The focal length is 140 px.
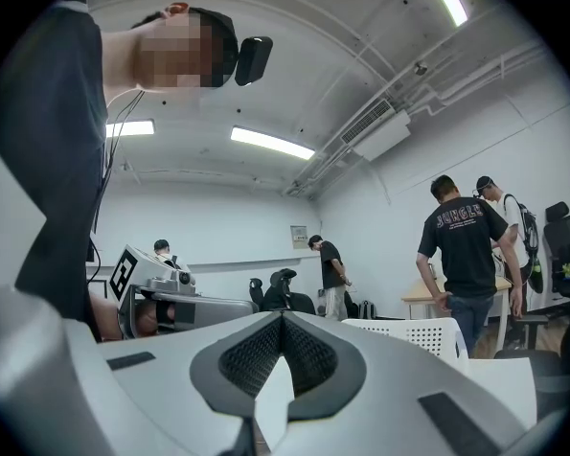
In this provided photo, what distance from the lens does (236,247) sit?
2.63m

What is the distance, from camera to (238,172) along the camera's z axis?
8.690 feet

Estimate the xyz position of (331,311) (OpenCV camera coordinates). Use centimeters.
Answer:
(62.6, 110.0, 168.0)

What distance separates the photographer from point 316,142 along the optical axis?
256.7 centimetres

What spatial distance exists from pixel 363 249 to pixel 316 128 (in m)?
2.42

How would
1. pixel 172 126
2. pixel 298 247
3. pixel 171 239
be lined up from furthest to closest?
1. pixel 298 247
2. pixel 171 239
3. pixel 172 126

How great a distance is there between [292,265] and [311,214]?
4.890ft

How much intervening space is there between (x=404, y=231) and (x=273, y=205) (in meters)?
2.66

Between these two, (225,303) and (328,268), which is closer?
(225,303)

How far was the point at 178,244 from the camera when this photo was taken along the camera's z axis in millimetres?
2165

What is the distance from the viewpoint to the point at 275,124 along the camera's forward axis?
209.4cm

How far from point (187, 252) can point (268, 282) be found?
1619 mm

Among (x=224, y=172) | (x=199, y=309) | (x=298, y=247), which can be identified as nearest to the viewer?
(x=199, y=309)

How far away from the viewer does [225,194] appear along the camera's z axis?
2.87 meters

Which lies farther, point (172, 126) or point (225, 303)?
point (172, 126)

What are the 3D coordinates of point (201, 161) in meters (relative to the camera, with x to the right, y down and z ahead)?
(-1.550, -1.271, 2.392)

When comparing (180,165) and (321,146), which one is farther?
(321,146)

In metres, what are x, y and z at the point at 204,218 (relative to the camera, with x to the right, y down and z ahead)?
(-1.509, -0.188, 2.518)

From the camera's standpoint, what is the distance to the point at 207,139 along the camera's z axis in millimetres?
2042

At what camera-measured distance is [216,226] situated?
8.451 ft

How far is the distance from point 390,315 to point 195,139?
4.50 meters

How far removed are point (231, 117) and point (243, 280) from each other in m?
2.73

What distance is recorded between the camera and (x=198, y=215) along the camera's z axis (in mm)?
2492
